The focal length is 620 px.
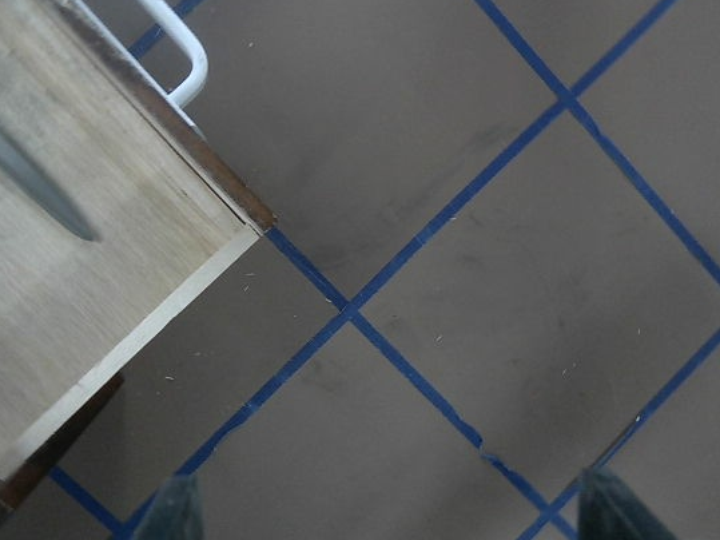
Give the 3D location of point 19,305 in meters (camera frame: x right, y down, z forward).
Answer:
(-0.180, 0.019, 0.321)

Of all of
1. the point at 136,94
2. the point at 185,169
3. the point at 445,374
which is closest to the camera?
the point at 136,94

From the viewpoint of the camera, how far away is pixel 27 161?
32.0 centimetres

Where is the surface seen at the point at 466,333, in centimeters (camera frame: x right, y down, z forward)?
(8.4, 5.0, 49.4)

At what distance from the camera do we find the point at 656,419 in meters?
0.525

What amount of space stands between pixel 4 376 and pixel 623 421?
1.496 feet

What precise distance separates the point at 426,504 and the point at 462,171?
0.265 m

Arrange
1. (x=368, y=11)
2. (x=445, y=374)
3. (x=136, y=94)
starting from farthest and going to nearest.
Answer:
1. (x=445, y=374)
2. (x=368, y=11)
3. (x=136, y=94)

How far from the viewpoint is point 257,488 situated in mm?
477

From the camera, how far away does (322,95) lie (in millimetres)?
461

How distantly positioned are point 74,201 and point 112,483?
24.1 centimetres

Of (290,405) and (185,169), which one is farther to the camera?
(290,405)

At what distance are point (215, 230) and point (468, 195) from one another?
225 millimetres

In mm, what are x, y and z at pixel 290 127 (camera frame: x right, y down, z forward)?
(-52, -106, 460)

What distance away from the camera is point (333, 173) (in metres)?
0.467

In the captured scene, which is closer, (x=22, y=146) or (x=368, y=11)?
(x=22, y=146)

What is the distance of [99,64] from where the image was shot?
26.9 centimetres

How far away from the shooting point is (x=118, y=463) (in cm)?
46.0

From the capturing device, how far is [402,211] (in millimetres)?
478

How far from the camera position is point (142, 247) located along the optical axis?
33.3cm

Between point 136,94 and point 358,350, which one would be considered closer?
point 136,94

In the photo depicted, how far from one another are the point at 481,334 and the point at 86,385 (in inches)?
12.12

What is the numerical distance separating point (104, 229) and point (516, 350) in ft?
1.067
